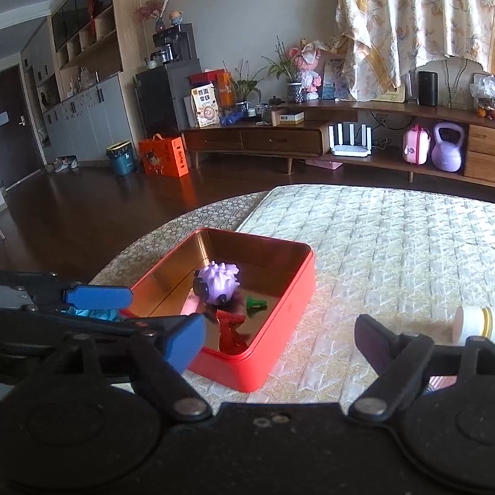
Q1. Hey, can you tell me if the purple spiky toy at (216, 283) is narrower than 2cm? Reply YES or NO.
A1. NO

Q2. Imagine sliding the purple spiky toy at (216, 283) to where the red tin box at (277, 270) is: how far left/right, up/down and forward/back does it go, by the camera's axes? Use centimetres.
A2. 7.3cm right, 1.1cm up, 6.7cm forward

